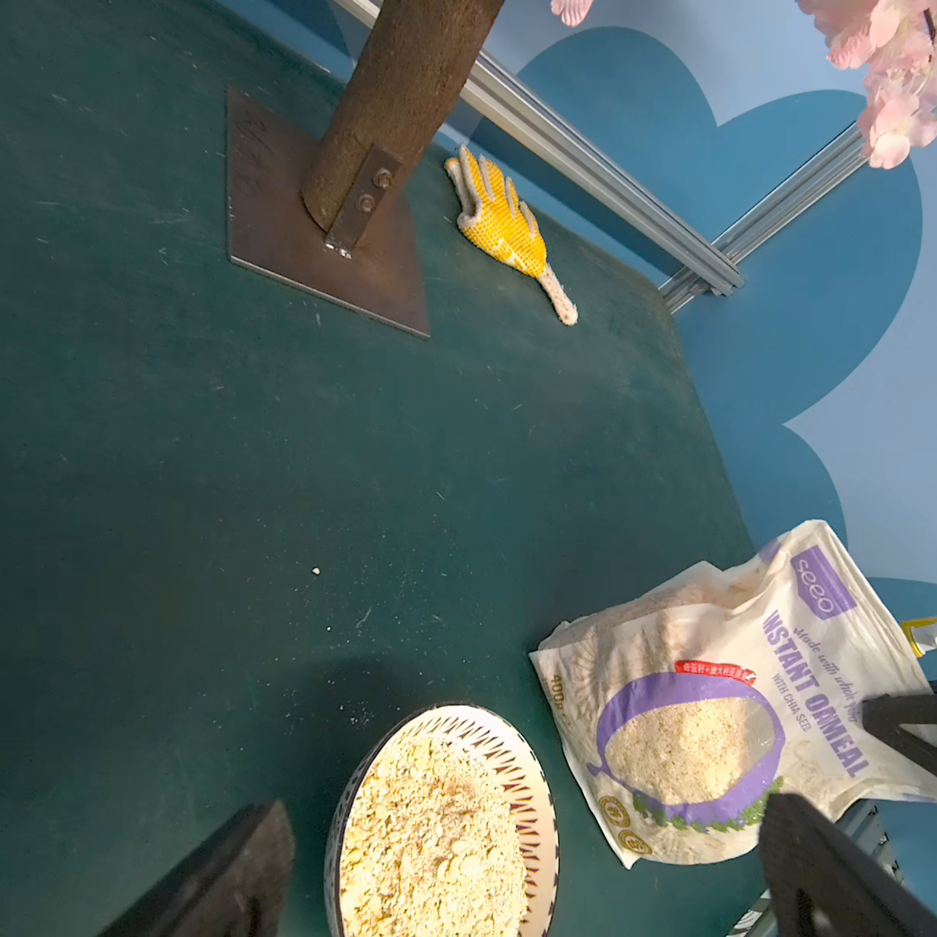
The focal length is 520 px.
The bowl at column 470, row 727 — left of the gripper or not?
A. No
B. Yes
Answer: B
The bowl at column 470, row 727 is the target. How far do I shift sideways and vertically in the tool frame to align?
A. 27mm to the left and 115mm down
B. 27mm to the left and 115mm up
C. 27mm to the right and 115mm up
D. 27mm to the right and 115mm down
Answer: A
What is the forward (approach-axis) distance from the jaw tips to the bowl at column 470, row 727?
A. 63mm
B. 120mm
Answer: B
